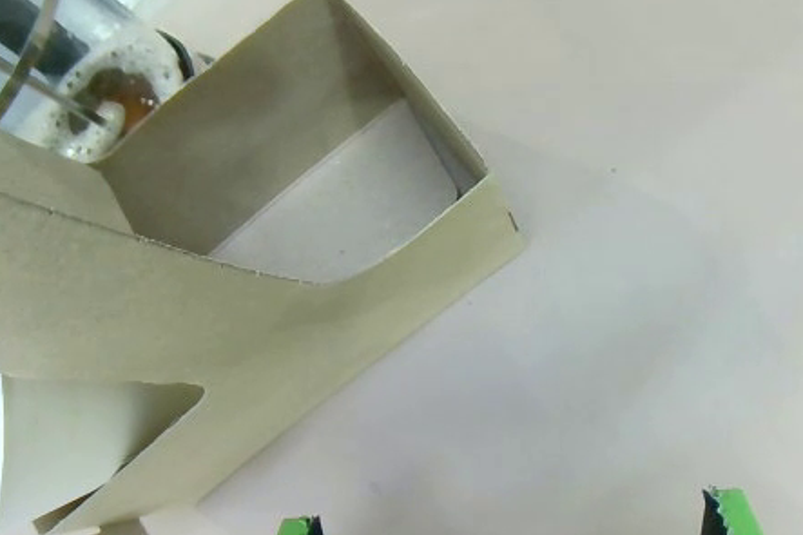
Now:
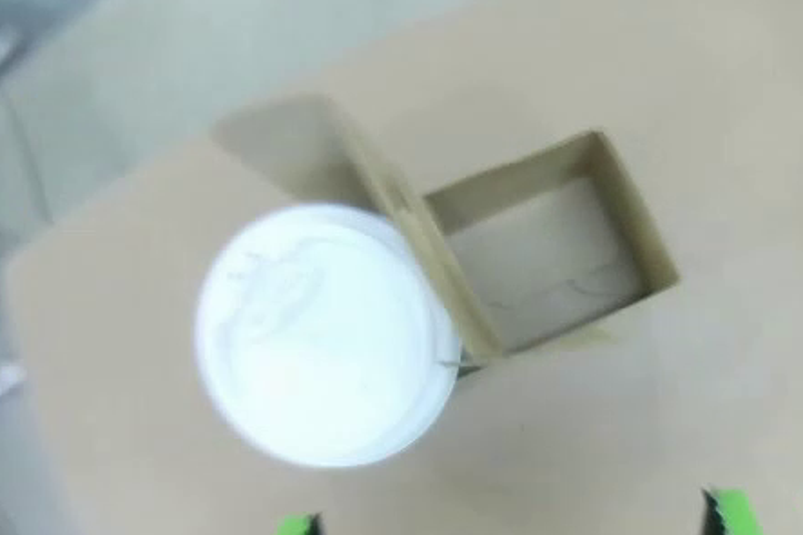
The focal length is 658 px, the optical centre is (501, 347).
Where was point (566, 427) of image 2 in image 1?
[439, 471]
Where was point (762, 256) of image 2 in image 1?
[686, 143]
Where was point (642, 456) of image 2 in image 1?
[567, 493]
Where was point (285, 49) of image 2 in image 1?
hidden
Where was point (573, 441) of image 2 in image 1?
[455, 491]
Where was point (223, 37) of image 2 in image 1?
hidden
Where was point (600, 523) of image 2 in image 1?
out of view
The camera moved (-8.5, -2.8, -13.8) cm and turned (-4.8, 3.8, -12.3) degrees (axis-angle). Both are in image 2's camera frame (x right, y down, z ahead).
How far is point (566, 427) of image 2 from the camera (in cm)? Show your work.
Match in image 1: (439, 471)
Lens distortion: small
Corrected for the turn = (439, 471) rotated by (4.8, -3.8, 12.3) degrees = (377, 395)
Parallax in x = 377 - 566 = -189 px
Pixels from centre = 377 - 501 = -124 px
Depth = (focal length · move right - pixels from centre · move ahead) / parallax = (658 · (-8.5) - (-124) · (-13.8)) / (-189) = (-5593 - 1711.2) / (-189) = -7304.2 / (-189) = 38.6 cm
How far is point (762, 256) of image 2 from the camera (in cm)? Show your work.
Match in image 1: (686, 143)
Lens distortion: too large to triangulate
Depth ≈ 37.5 cm
